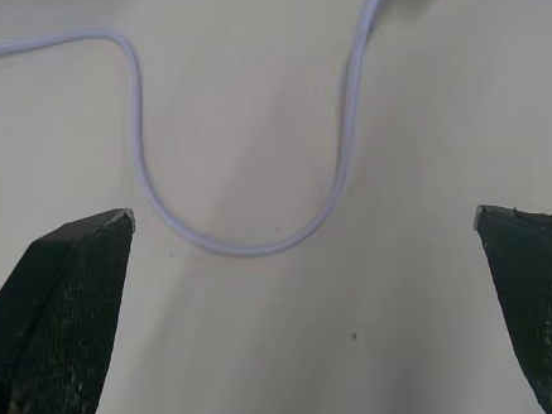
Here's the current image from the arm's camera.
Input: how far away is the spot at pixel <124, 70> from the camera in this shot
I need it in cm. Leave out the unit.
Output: 23.6
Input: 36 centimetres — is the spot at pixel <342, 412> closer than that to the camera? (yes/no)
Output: Yes.
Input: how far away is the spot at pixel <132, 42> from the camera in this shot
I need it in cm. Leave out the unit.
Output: 24.2
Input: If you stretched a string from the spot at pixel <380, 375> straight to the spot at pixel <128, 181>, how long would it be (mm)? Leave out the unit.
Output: 128
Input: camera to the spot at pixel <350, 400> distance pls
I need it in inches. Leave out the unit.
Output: 6.7
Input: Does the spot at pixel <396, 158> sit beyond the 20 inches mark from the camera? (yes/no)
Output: No.
